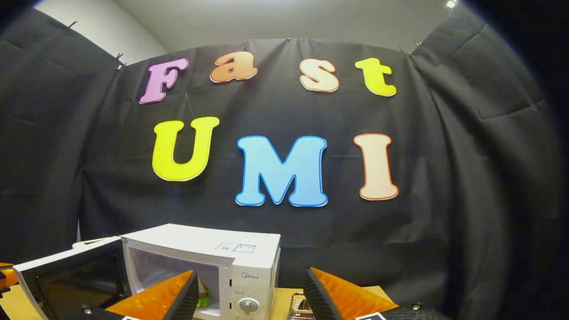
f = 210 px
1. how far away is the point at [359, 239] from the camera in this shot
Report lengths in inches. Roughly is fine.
Maybe 27 in.
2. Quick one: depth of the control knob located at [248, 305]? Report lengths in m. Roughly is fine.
It's roughly 0.31 m from the lens.
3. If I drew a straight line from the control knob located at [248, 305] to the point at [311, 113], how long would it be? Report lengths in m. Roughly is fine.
My estimate is 0.77 m.
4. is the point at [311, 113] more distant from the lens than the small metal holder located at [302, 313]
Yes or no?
yes
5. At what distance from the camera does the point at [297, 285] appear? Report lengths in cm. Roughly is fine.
Somewhere near 63 cm.
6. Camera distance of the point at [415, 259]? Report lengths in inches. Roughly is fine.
Around 25 in.
